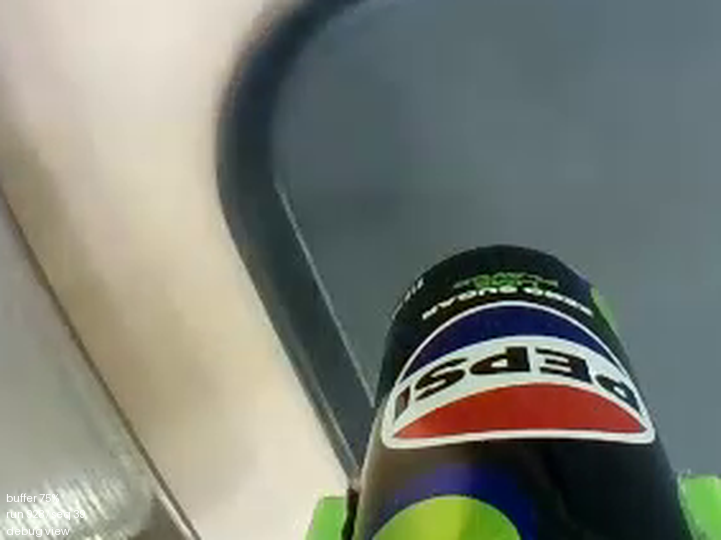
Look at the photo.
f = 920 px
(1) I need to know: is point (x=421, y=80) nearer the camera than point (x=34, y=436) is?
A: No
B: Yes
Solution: B
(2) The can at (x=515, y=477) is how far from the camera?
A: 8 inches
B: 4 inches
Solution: B
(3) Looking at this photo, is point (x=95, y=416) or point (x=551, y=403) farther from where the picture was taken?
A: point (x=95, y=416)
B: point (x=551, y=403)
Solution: A
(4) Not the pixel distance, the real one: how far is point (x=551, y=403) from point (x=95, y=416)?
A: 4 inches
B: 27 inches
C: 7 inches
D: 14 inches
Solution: C
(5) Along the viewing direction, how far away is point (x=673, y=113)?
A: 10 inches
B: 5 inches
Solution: A
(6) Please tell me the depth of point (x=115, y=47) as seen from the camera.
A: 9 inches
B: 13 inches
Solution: A
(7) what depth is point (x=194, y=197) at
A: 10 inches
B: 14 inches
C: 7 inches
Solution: A
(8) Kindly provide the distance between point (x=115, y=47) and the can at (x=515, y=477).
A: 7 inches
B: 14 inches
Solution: A
